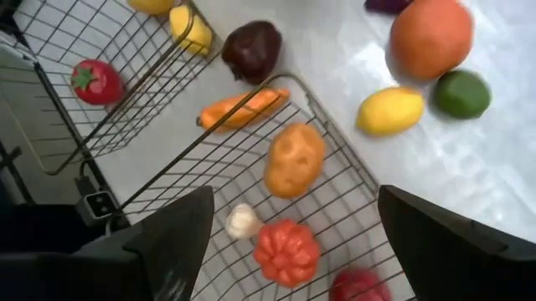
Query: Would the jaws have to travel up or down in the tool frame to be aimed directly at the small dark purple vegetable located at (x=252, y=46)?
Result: Up
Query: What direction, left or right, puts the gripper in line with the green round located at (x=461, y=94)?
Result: Right
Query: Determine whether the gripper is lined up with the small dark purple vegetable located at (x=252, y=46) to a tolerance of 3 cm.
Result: No
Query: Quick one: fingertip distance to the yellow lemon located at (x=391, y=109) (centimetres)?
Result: About 21.6 cm
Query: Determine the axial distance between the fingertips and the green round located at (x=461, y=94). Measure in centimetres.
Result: About 17.6 cm
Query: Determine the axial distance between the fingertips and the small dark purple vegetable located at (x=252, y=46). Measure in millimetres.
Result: About 237 mm
